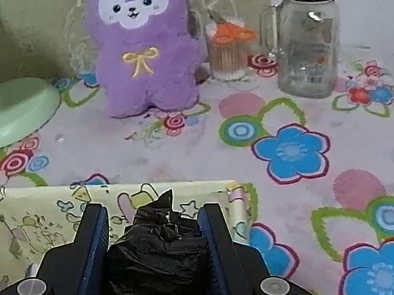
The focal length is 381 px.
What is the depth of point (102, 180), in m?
0.400
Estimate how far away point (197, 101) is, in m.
0.487
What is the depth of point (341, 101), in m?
0.427
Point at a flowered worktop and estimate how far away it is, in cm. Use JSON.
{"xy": [370, 166], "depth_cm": 33.2}
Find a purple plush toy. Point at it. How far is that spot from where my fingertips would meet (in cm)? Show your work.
Where the fingertips would meet: at (154, 224), depth: about 12.9 cm
Purple plush toy: at (145, 34), depth: about 44.8 cm
Ahead = object depth - fingertip depth = 44.8 - 12.9 = 31.9 cm
Right of the fingertips: about -0.8 cm
Down from the fingertips: about -14.0 cm
Straight-line distance = sqrt(ahead^2 + right^2 + down^2) = sqrt(31.9^2 + (-0.8)^2 + (-14.0)^2) = 34.8 cm
